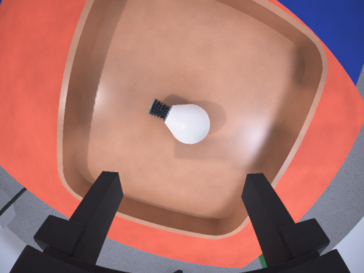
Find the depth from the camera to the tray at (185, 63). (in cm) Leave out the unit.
12.1
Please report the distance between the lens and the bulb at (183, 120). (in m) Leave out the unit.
0.109
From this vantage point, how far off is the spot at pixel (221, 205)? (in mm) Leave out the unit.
169
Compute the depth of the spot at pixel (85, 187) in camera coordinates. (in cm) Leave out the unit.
15.2
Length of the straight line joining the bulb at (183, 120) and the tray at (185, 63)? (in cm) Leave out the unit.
4.8
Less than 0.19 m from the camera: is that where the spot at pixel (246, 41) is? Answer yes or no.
Yes
